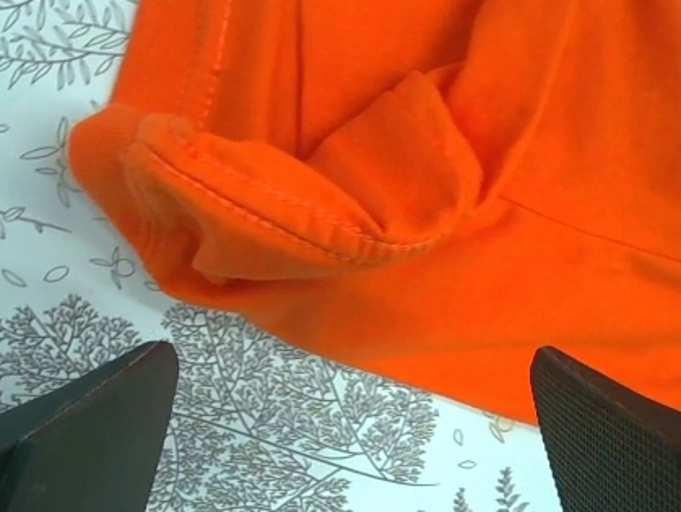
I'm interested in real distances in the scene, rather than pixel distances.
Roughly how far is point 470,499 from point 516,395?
1.76 inches

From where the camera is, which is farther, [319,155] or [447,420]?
[447,420]

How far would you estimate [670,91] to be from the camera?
8.28 inches

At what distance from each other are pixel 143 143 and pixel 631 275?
0.166 metres

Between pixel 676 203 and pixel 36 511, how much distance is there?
0.679 feet

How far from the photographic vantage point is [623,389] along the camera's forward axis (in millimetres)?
112

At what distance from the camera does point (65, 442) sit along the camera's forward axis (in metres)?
0.096

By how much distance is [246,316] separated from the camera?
0.641 ft

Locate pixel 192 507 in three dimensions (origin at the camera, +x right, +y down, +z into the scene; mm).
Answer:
(-50, 86, 214)

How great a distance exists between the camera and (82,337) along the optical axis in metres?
0.199

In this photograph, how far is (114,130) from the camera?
151 millimetres

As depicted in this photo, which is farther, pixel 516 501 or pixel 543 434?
pixel 516 501

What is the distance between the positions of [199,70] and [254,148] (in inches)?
1.96

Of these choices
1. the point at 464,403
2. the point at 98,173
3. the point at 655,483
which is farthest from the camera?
the point at 464,403

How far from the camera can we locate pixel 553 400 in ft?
0.428

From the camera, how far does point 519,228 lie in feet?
0.684

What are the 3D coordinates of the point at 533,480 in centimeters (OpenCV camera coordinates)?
(7.6, 8.8, 24.4)

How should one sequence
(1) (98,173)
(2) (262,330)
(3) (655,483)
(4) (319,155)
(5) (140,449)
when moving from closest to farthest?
(3) (655,483) < (5) (140,449) < (1) (98,173) < (4) (319,155) < (2) (262,330)

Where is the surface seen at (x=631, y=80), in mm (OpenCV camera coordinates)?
(98, -59, 213)

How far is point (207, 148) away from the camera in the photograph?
15.1 cm

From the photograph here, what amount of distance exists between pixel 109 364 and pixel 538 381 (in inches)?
3.65

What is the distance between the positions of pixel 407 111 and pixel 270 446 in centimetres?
12.0

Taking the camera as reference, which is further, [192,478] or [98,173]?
[192,478]
